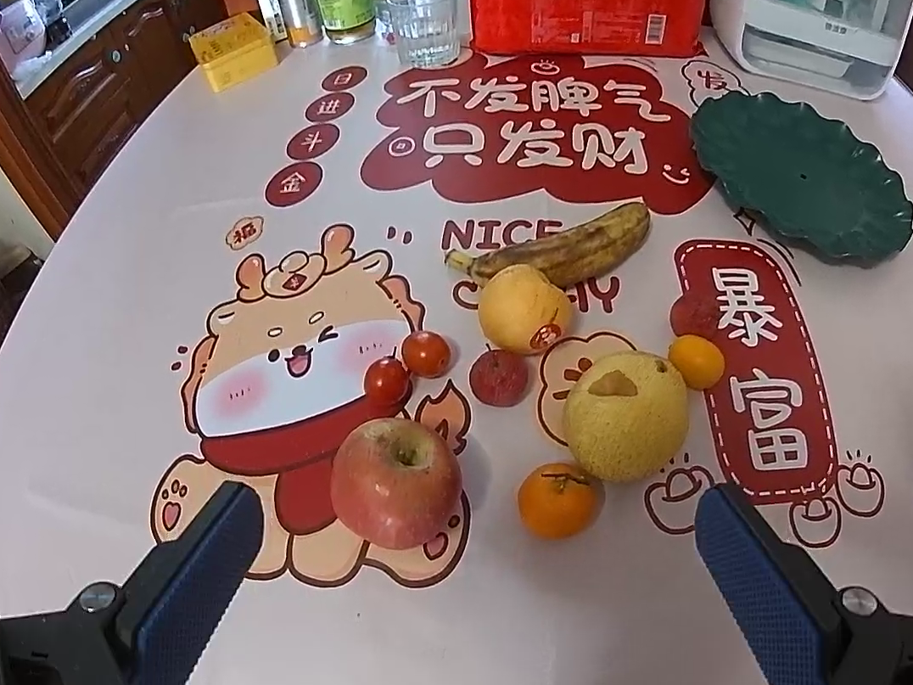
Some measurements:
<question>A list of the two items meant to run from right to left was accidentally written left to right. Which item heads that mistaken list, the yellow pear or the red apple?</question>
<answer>the red apple</answer>
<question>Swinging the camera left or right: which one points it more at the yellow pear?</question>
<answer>right</answer>
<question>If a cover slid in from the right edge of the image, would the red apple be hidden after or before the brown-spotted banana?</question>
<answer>after</answer>
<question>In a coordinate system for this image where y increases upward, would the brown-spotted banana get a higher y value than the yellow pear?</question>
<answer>yes</answer>
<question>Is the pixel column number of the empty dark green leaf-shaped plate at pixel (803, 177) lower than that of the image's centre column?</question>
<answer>no</answer>
